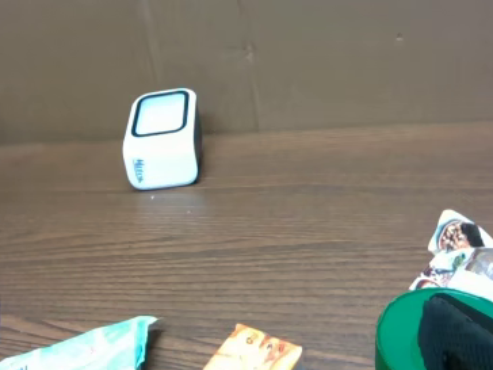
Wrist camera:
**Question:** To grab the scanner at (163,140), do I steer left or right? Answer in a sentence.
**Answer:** Relative to the gripper, the scanner at (163,140) is on the left.

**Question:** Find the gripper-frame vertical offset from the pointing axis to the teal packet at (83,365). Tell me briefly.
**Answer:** Shift 18.2 centimetres down.

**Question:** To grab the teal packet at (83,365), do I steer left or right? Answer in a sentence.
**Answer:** Relative to the gripper, the teal packet at (83,365) is on the left.

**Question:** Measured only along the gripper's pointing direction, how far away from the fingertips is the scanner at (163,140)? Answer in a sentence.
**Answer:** The forward offset of the scanner at (163,140) from the gripper's fingertips along the gripper's axis is 41.8 centimetres.

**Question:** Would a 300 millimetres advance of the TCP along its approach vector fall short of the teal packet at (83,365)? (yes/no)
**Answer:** No

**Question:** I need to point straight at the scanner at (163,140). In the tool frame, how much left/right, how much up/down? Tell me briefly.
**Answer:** Move 6.1 centimetres left and 13.6 centimetres down.

